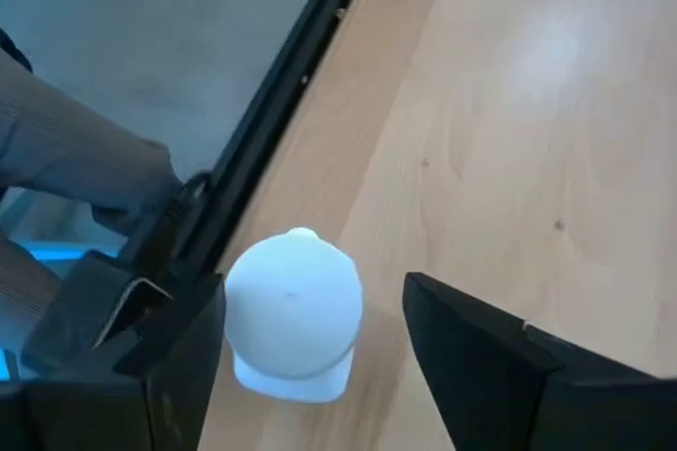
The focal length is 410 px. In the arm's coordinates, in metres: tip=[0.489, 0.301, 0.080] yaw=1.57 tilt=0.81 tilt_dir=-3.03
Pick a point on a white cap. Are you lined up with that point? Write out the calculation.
White cap: pixel (292, 307)
Spot straight below the gripper: (323, 295)
Gap right in the image: about -0.008 m
Gap up in the image: about -0.004 m
Image right, in the arm's axes = (cos(yaw), sin(yaw)) = (cos(1.57), sin(1.57)) = (0.001, 1.000)
Image up, in the arm's axes = (-sin(yaw), cos(yaw)) = (-1.000, 0.001)
Move = gap right * image right + gap up * image up = -0.008 * (0.001, 1.000) + (-0.004) * (-1.000, 0.001) = (0.004, -0.008) m
New position = tip + move = (0.489, 0.301) + (0.004, -0.008) = (0.493, 0.293) m
Length of the move = sqrt(0.004^2 + (-0.008)^2) = 0.009 m
Lined up (within 0.02 m)? 0.009 < 0.02, so yes
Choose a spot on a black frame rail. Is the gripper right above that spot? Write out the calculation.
Black frame rail: pixel (262, 139)
Spot straight below the gripper: (323, 295)
Gap right in the image: about -0.032 m
Gap up in the image: about 0.113 m
Image right, in the arm's axes = (cos(yaw), sin(yaw)) = (cos(1.57), sin(1.57)) = (0.001, 1.000)
Image up, in the arm's axes = (-sin(yaw), cos(yaw)) = (-1.000, 0.001)
Move = gap right * image right + gap up * image up = -0.032 * (0.001, 1.000) + 0.113 * (-1.000, 0.001) = (-0.113, -0.032) m
New position = tip + move = (0.489, 0.301) + (-0.113, -0.032) = (0.376, 0.269) m
Length of the move = sqrt((-0.113)^2 + (-0.032)^2) = 0.117 m
Lined up (within 0.02 m)? 0.117 >= 0.02, so no
